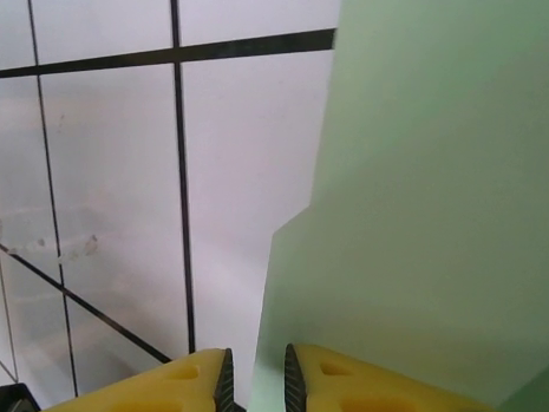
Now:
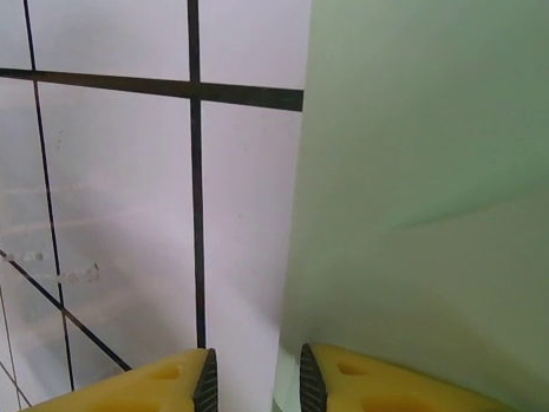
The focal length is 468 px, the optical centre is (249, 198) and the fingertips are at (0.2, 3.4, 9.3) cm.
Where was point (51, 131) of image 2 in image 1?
[52, 119]
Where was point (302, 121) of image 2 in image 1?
[264, 62]
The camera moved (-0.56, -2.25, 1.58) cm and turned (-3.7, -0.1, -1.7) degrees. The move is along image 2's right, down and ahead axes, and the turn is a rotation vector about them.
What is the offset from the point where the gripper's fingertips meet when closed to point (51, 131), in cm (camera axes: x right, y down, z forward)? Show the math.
Match in image 1: (52, 119)
Lens distortion: small
Corrected for the turn = (52, 119) rotated by (3.7, 0.1, 1.7) degrees = (53, 82)
Disparity in y = 82 - 131 = -49 px
Pixels from centre = 82 - 198 = -116 px
Depth = (focal length * move down - pixels from centre * move ahead) / disparity = (468 * (-2.25) - (-116) * 1.58) / (-49) = (-1053 - (-183.28)) / (-49) = -869.72 / (-49) = 17.7 cm
Right of the camera = (x - centre x) * depth / focal length = (51 - 249) * 17.7 / 468 = -7.5 cm
Down from the camera = (y - centre y) * depth / focal length = (131 - 198) * 17.7 / 468 = -2.5 cm
From the fingertips = (right, down, depth) - fingertips = (-7.5, -2.5, 17.7) - (0.2, 3.4, 9.3) = (-7.7, -5.9, 8.4) cm
Between the fingers? no
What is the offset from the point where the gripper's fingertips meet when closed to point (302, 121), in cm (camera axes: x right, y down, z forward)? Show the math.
Match in image 1: (264, 62)
Lens distortion: small
Corrected for the turn = (264, 62) rotated by (3.7, 0.1, 1.7) degrees = (270, 29)
Disparity in y = 29 - 121 = -92 px
Pixels from centre = 29 - 198 = -169 px
Depth = (focal length * move down - pixels from centre * move ahead) / disparity = (468 * (-2.25) - (-169) * 1.58) / (-92) = (-1053 - (-267.02)) / (-92) = -785.98 / (-92) = 8.5 cm
Right of the camera = (x - centre x) * depth / focal length = (302 - 249) * 8.5 / 468 = 1.0 cm
Down from the camera = (y - centre y) * depth / focal length = (121 - 198) * 8.5 / 468 = -1.4 cm
From the fingertips = (right, down, depth) - fingertips = (1.0, -1.4, 8.5) - (0.2, 3.4, 9.3) = (0.8, -4.8, -0.8) cm
Between the fingers? no
